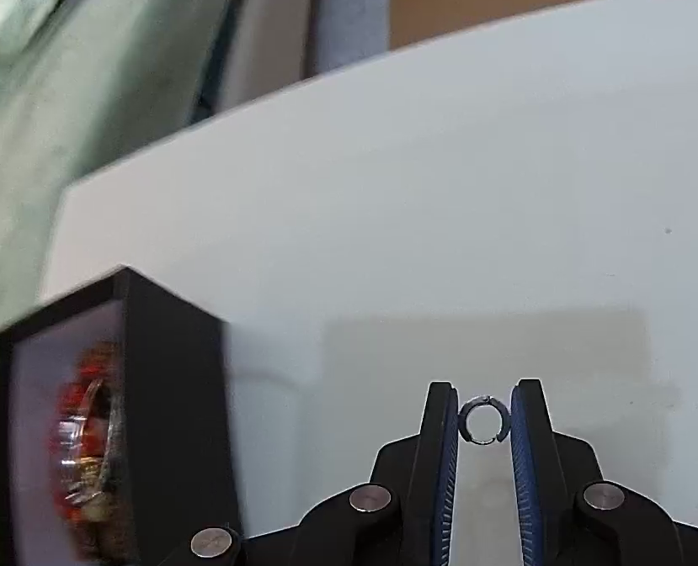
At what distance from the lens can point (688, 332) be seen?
135mm

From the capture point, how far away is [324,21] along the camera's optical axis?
994 millimetres

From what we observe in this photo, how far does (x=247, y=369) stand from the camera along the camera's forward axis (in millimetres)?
206

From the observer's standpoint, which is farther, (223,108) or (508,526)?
(223,108)

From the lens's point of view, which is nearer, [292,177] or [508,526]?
[508,526]

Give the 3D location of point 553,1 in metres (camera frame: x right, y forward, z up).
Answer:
(0.333, 0.760, 0.498)

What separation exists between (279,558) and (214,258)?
176mm

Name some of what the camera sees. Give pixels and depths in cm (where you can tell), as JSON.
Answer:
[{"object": "white table", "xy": [641, 193], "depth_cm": 15.7}, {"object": "small silver ring", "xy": [487, 422]}]

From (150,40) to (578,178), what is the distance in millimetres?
442

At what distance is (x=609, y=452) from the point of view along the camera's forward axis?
13.5 cm

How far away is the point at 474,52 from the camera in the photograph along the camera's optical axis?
0.701ft

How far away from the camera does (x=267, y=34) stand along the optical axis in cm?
69.2

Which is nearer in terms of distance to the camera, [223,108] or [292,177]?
[292,177]

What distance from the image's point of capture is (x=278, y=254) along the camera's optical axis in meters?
0.219

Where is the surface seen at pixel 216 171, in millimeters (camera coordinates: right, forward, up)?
(-70, 258, 55)

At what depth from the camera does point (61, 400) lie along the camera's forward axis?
222 mm

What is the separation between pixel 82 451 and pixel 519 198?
20.6cm

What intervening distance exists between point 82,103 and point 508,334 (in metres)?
0.417
